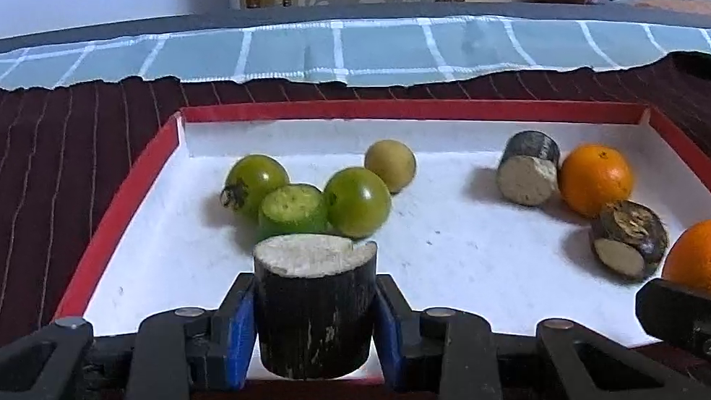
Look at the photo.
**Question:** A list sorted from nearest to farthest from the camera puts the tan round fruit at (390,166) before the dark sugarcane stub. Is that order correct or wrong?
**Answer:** wrong

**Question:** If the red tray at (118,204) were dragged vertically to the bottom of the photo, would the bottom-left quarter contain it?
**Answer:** yes

